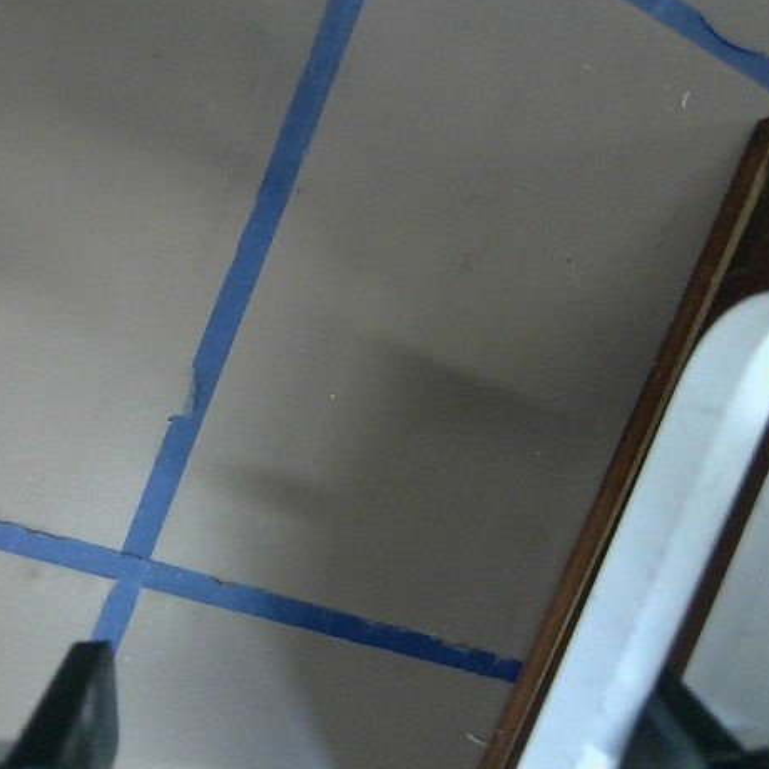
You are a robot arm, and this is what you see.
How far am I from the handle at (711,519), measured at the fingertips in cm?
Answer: about 7.5 centimetres
